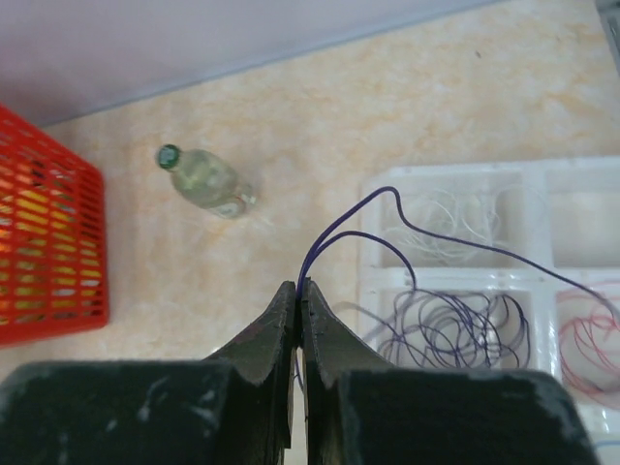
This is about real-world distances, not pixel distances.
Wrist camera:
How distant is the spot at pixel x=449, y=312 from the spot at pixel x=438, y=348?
about 4.3 cm

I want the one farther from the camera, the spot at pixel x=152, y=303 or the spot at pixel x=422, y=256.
the spot at pixel x=152, y=303

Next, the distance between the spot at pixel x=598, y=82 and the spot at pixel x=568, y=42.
about 6.6 cm

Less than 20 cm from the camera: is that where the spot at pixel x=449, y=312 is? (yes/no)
no

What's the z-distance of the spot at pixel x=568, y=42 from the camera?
about 47.3 cm

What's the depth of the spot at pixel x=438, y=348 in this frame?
about 43.5 cm

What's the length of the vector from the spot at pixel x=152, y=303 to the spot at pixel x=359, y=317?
about 30.3 cm

